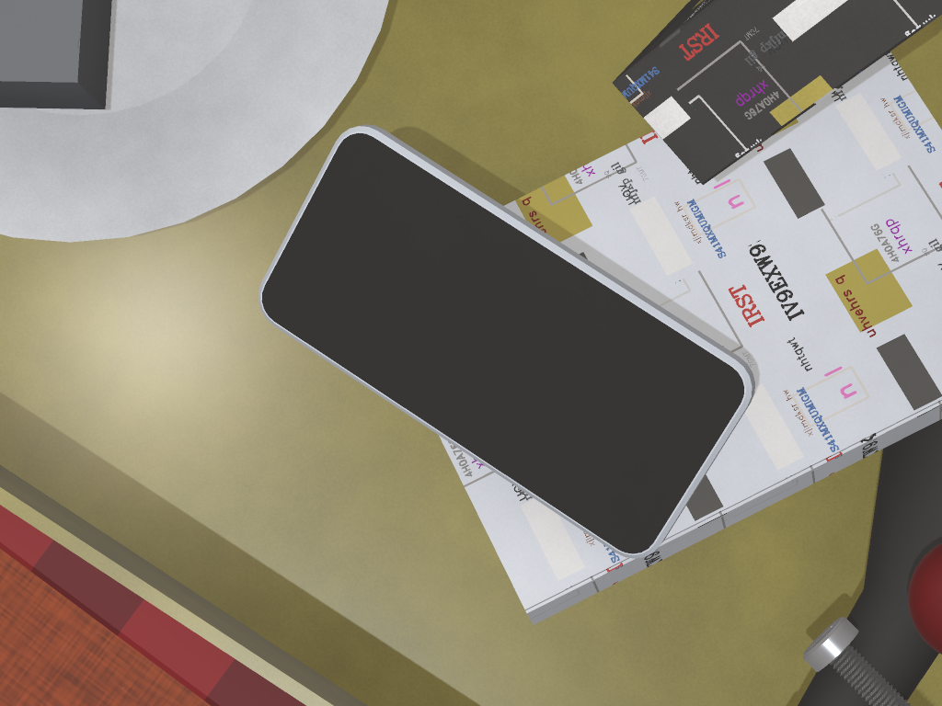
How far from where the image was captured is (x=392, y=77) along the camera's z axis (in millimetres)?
808

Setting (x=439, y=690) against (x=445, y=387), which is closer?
(x=445, y=387)

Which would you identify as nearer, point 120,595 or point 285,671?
point 285,671

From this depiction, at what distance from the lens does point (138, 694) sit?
1671 mm

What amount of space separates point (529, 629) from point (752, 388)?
0.149 metres

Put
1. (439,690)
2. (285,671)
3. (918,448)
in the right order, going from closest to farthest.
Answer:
(285,671)
(918,448)
(439,690)

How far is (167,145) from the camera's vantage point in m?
0.793

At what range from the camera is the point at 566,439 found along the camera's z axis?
700 mm

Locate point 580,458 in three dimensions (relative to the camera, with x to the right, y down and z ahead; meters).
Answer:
(0.034, 0.033, 0.700)

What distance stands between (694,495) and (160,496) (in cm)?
19.4

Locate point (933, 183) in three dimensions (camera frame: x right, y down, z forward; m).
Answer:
(0.151, -0.055, 0.739)

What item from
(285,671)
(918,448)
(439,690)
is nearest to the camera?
(285,671)

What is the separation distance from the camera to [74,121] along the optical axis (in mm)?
799

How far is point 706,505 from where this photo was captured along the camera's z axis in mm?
710

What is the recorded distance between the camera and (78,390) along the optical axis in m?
0.793

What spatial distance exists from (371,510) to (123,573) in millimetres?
138

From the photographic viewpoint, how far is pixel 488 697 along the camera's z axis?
78.2 cm

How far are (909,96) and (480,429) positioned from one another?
185 mm

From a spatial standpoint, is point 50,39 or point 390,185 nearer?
point 390,185

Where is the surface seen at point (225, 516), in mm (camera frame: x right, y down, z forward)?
(-85, 57, 788)

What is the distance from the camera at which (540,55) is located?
2.656ft

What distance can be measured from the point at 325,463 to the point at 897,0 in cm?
28.7

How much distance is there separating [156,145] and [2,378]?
9.8cm
